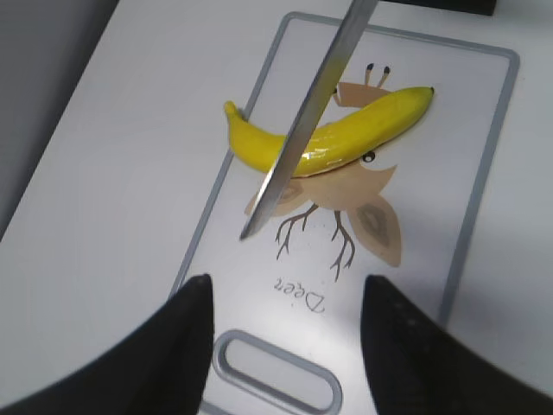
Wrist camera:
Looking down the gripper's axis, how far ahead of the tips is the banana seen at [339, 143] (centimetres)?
23.8

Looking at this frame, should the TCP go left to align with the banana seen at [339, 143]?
No.

